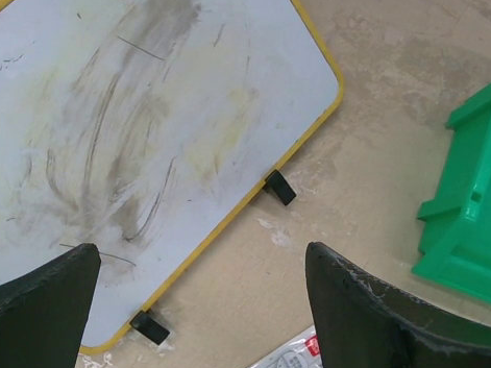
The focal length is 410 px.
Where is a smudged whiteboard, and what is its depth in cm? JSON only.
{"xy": [121, 106], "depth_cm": 26.8}
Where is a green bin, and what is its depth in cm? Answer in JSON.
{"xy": [485, 245], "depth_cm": 34.2}
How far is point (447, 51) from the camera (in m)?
0.382
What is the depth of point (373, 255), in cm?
34.0
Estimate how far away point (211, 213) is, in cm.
31.3
